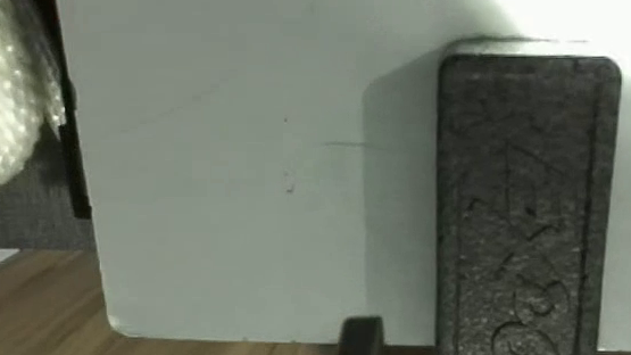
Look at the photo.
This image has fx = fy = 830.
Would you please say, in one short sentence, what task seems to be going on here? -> The camera seems to be looking over a white board, perhaps to wipe or handle something on it, though the exact task isn't clear.
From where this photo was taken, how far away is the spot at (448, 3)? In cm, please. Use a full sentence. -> The spot at (448, 3) lies at roughly 24.7 centimetres from the camera.
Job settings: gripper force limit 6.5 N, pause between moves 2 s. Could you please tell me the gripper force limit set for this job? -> 6.5 N
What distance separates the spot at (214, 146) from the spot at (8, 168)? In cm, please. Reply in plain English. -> Straight-line distance, the spot at (214, 146) to the spot at (8, 168): 9.1 centimetres.
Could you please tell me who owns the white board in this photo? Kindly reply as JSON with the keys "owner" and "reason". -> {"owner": null, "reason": "The photo can't show who owns the board, so I can't tell."}
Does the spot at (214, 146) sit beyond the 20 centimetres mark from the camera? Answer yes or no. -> yes
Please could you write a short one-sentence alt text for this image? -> A dark, textured block with rounded corners is seen against a white board, with a wooden surface and bubble wrap at the edges.
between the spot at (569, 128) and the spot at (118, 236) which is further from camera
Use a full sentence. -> Of the spot at (569, 128) and the spot at (118, 236), the one with the larger depth is the spot at (118, 236).
